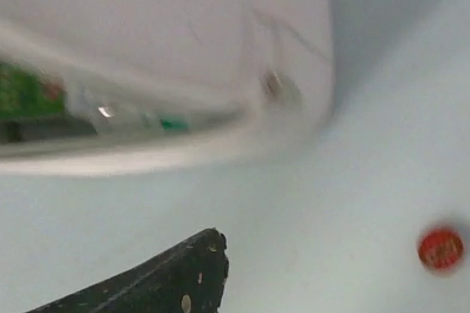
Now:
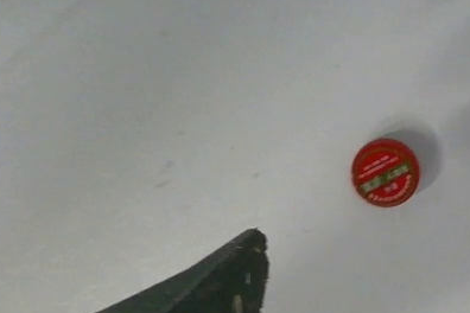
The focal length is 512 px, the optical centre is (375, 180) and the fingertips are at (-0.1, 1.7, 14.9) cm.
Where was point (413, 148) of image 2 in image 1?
[459, 235]
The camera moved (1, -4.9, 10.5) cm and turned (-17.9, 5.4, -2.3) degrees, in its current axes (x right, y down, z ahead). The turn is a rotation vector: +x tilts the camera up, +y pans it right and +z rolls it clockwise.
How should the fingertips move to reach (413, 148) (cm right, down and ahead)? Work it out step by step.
Same point in image 1: (459, 235)
Lens distortion: small
Corrected for the turn = (459, 235) rotated by (17.9, -5.4, 2.3) degrees = (412, 76)
Disparity in y = 76 - 148 = -72 px
Pixels from centre = 76 - 180 = -104 px
Depth = (focal length · move down - pixels from centre · move ahead) / disparity = (512 · (-4.9) - (-104) · 10.5) / (-72) = (-2508.8 - (-1092)) / (-72) = -1416.8 / (-72) = 19.7 cm
Right of the camera = (x - centre x) · depth / focal length = (413 - 375) · 19.7 / 512 = 1.5 cm
Down from the camera = (y - centre y) · depth / focal length = (148 - 180) · 19.7 / 512 = -1.2 cm
Offset = (right, down, depth) - fingertips = (1.5, -1.2, 19.7) - (-0.1, 1.7, 14.9) = (1.6, -2.9, 4.8) cm
Between the fingers? no
